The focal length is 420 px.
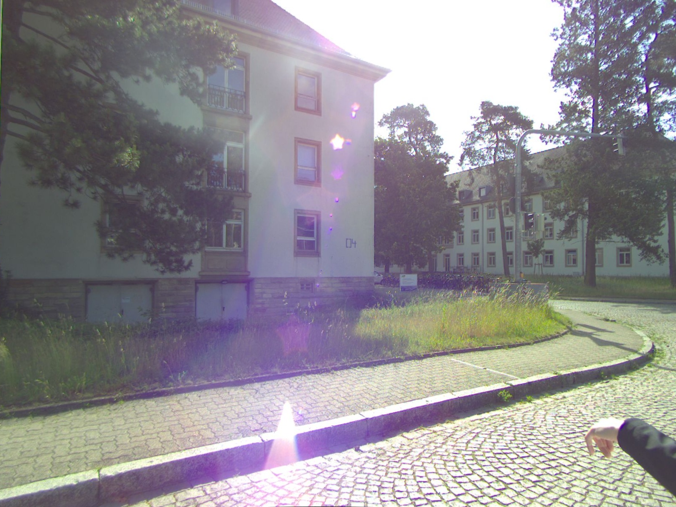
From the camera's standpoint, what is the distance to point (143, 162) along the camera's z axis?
28.1 ft

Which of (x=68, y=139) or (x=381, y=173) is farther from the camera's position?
(x=381, y=173)

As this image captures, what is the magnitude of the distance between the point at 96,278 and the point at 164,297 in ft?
8.62

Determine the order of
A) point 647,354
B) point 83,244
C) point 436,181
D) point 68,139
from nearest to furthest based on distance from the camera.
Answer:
1. point 68,139
2. point 647,354
3. point 83,244
4. point 436,181

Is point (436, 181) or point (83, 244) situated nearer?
point (83, 244)

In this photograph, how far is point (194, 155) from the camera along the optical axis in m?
10.4

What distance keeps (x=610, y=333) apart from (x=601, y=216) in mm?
17045

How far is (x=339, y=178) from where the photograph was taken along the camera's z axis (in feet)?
72.2

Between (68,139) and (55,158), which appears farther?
(55,158)

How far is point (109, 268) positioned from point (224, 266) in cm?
457

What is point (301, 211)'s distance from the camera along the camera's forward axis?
2086 centimetres

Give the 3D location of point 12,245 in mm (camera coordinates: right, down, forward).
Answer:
(-11571, -276, 14380)

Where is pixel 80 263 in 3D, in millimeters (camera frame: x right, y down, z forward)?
(-9839, 353, 15496)

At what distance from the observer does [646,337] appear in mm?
10278

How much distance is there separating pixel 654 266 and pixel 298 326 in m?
51.6

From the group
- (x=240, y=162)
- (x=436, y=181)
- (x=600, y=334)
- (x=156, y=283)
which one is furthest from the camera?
(x=436, y=181)

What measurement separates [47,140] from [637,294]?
26.8m

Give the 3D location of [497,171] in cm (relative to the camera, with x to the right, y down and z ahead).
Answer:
(1981, -979, 5254)

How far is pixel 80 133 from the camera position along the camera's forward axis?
7288 millimetres

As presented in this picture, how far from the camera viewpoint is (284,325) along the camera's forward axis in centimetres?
872

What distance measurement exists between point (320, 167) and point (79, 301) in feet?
40.2

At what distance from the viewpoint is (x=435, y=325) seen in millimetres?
8387

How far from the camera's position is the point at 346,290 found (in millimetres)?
22070
